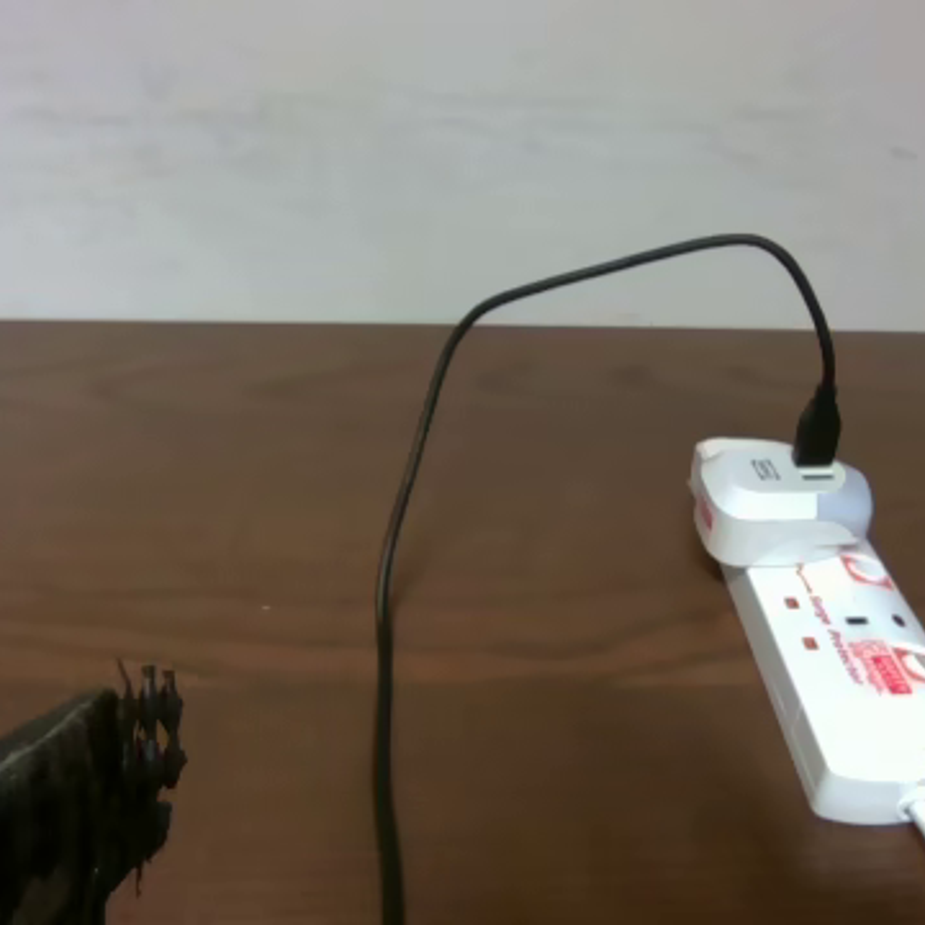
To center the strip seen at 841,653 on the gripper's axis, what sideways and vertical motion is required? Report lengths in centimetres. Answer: 10.8 centimetres to the right, 11.7 centimetres down
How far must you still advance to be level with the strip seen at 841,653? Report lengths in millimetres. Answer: 172 millimetres
